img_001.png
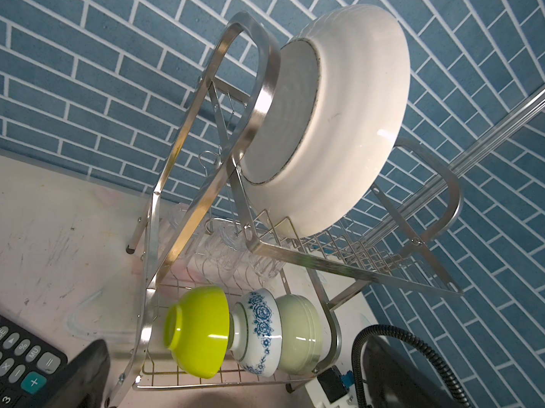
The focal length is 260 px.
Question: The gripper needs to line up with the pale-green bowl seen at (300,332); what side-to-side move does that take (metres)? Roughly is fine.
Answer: 0.10 metres right.

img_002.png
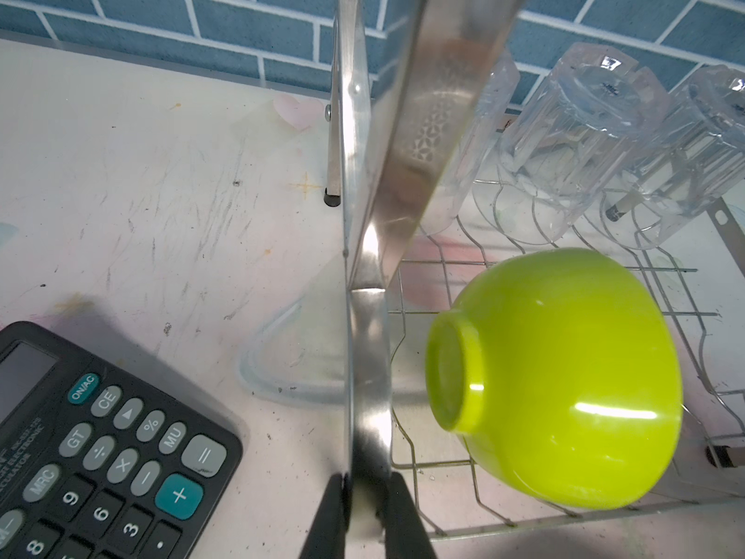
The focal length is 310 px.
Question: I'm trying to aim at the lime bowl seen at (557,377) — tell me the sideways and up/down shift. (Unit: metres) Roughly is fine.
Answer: 0.06 metres right, 0.03 metres up.

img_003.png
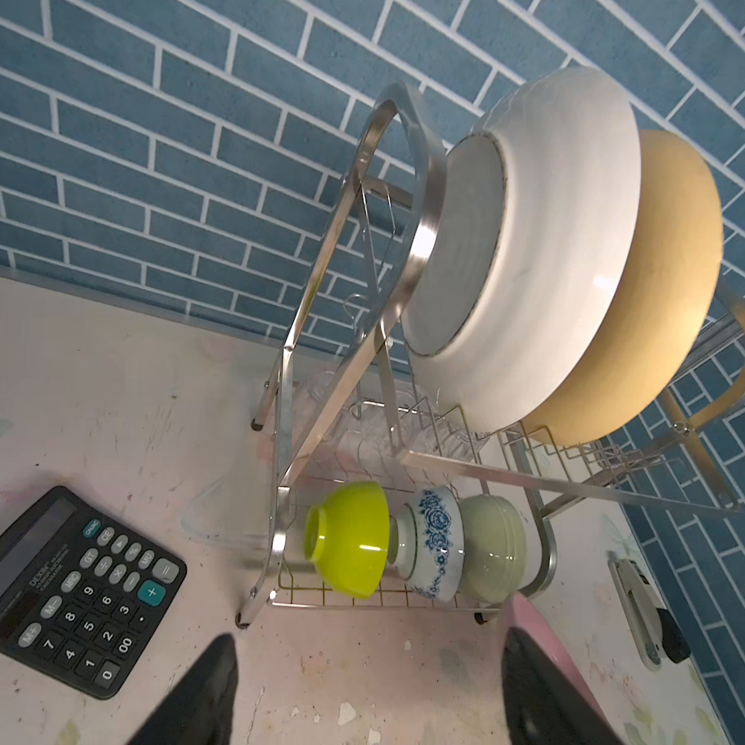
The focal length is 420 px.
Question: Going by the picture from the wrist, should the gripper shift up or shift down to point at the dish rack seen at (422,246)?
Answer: Up.

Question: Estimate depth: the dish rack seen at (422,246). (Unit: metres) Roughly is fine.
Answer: 0.21 metres.

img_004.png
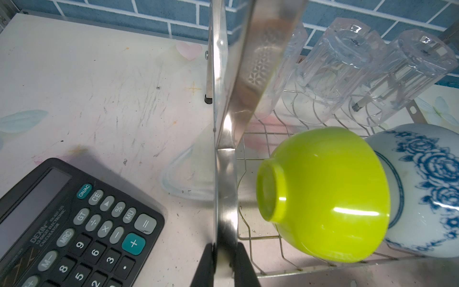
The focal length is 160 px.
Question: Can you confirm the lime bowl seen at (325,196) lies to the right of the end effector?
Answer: Yes.

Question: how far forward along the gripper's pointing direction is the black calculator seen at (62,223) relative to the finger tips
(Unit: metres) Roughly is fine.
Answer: 0.06 metres.

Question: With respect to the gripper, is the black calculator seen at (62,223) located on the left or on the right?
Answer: Left.

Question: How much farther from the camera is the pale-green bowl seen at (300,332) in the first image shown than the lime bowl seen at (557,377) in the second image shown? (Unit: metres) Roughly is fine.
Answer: 0.29 metres.

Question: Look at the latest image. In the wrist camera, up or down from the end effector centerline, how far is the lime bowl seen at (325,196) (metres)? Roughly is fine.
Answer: 0.03 metres up.

